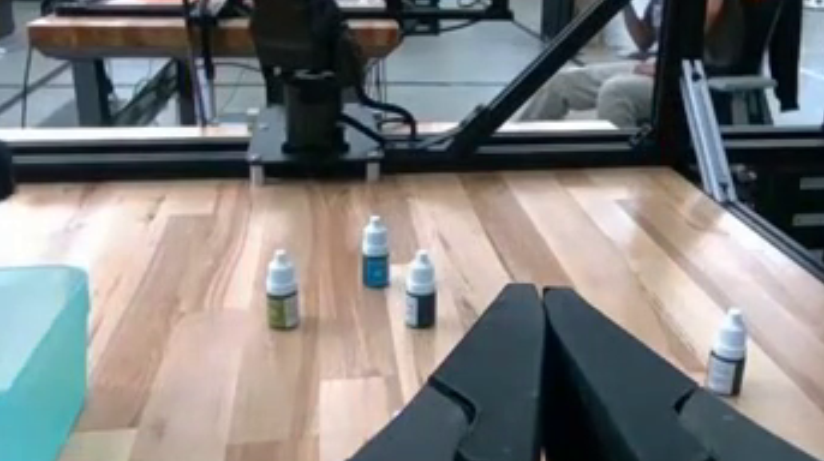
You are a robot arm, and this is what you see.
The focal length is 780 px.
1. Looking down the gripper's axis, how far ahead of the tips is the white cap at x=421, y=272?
34.9 centimeters
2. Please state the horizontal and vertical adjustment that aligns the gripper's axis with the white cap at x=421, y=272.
4.8 centimeters left / 16.0 centimeters down
